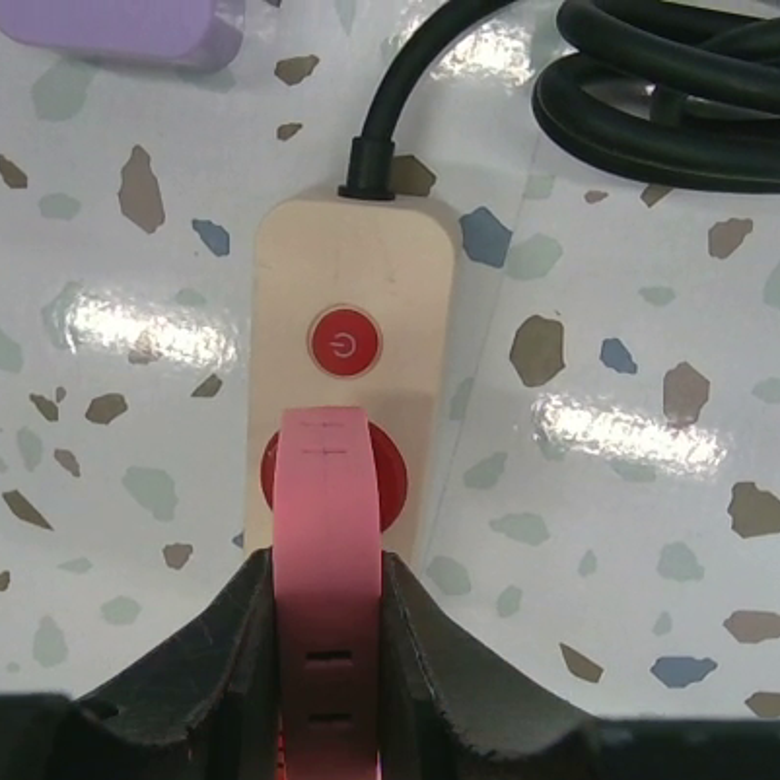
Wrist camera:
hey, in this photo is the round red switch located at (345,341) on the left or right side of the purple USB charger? right
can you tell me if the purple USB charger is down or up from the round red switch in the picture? up
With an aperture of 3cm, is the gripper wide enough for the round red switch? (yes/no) yes
